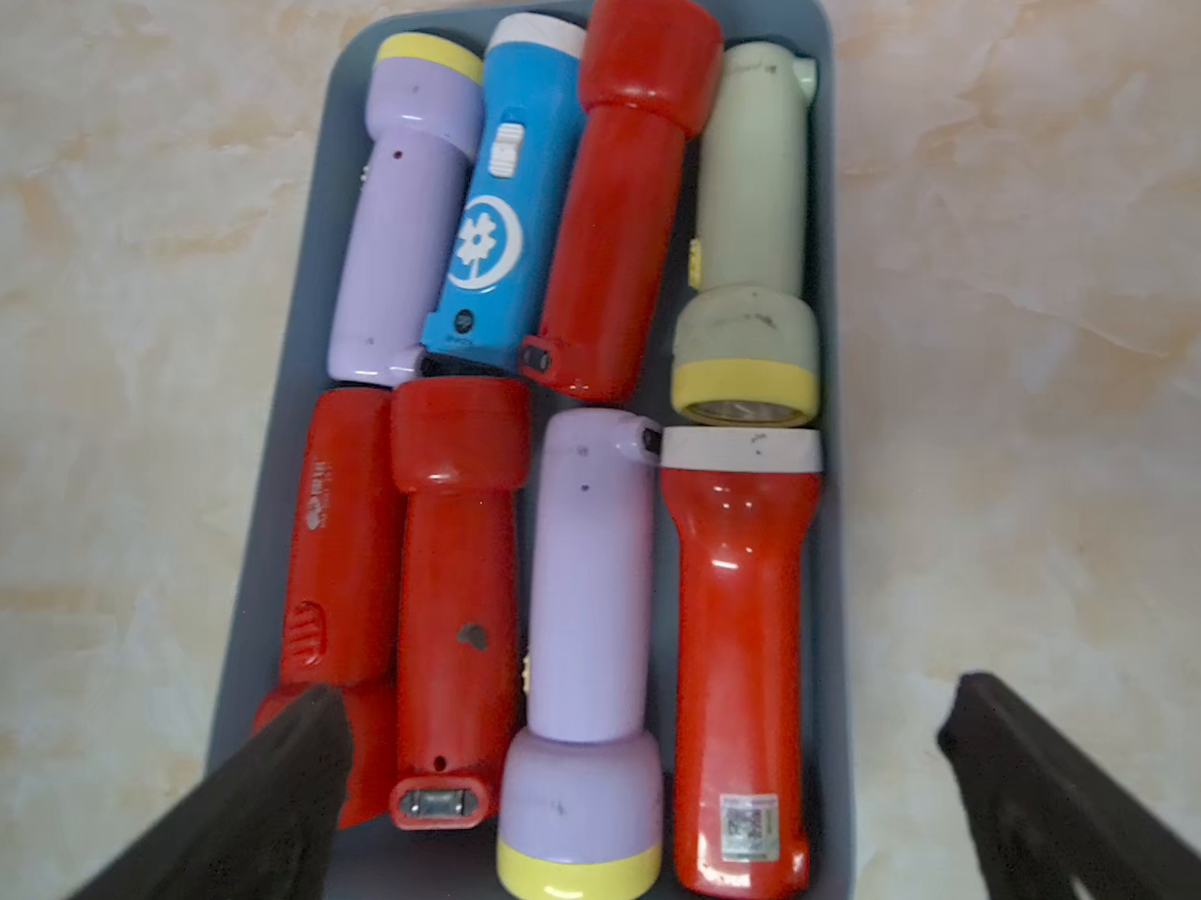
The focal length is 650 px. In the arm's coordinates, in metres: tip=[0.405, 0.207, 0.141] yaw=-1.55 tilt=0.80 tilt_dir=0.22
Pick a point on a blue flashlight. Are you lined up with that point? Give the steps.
Blue flashlight: pixel (483, 319)
Going straight down, the gripper lands at: (725, 659)
Gap right in the image ~ -0.077 m
Gap up in the image ~ 0.096 m
Image right, in the arm's axes = (cos(yaw), sin(yaw)) = (cos(-1.55), sin(-1.55)) = (0.021, -1.000)
Image up, in the arm's axes = (-sin(yaw), cos(yaw)) = (1.000, 0.021)
Move = gap right * image right + gap up * image up = -0.077 * (0.021, -1.000) + 0.096 * (1.000, 0.021) = (0.094, 0.079) m
Target = tip + move = (0.405, 0.207) + (0.094, 0.079) = (0.499, 0.286) m
Distance to move = sqrt(0.094**2 + 0.079**2) = 0.123 m
Lined up (within 0.02 m)? 0.123 >= 0.02, so no
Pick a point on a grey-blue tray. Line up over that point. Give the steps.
Grey-blue tray: pixel (424, 874)
Going straight down, the gripper lands at: (725, 659)
Gap right in the image ~ -0.090 m
Gap up in the image ~ -0.057 m
Image right, in the arm's axes = (cos(yaw), sin(yaw)) = (cos(-1.55), sin(-1.55)) = (0.021, -1.000)
Image up, in the arm's axes = (-sin(yaw), cos(yaw)) = (1.000, 0.021)
Move = gap right * image right + gap up * image up = -0.090 * (0.021, -1.000) + (-0.057) * (1.000, 0.021) = (-0.059, 0.089) m
Target = tip + move = (0.405, 0.207) + (-0.059, 0.089) = (0.346, 0.296) m
Distance to move = sqrt((-0.059)**2 + 0.089**2) = 0.107 m
Lined up before moving (within 0.02 m)? 0.107 >= 0.02, so no
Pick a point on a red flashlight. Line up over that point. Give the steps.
Red flashlight: pixel (650, 49)
Going straight down, the gripper lands at: (725, 659)
Gap right in the image ~ -0.016 m
Gap up in the image ~ 0.169 m
Image right, in the arm's axes = (cos(yaw), sin(yaw)) = (cos(-1.55), sin(-1.55)) = (0.021, -1.000)
Image up, in the arm's axes = (-sin(yaw), cos(yaw)) = (1.000, 0.021)
Move = gap right * image right + gap up * image up = -0.016 * (0.021, -1.000) + 0.169 * (1.000, 0.021) = (0.169, 0.020) m
Target = tip + move = (0.405, 0.207) + (0.169, 0.020) = (0.574, 0.227) m
Distance to move = sqrt(0.169**2 + 0.020**2) = 0.170 m
Lined up before moving (within 0.02 m)? 0.170 >= 0.02, so no
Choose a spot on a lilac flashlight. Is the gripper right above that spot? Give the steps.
Lilac flashlight: pixel (424, 110)
Going straight down, the gripper lands at: (725, 659)
Gap right in the image ~ -0.099 m
Gap up in the image ~ 0.165 m
Image right, in the arm's axes = (cos(yaw), sin(yaw)) = (cos(-1.55), sin(-1.55)) = (0.021, -1.000)
Image up, in the arm's axes = (-sin(yaw), cos(yaw)) = (1.000, 0.021)
Move = gap right * image right + gap up * image up = -0.099 * (0.021, -1.000) + 0.165 * (1.000, 0.021) = (0.163, 0.102) m
Target = tip + move = (0.405, 0.207) + (0.163, 0.102) = (0.568, 0.309) m
Distance to move = sqrt(0.163**2 + 0.102**2) = 0.192 m
Lined up (within 0.02 m)? 0.192 >= 0.02, so no
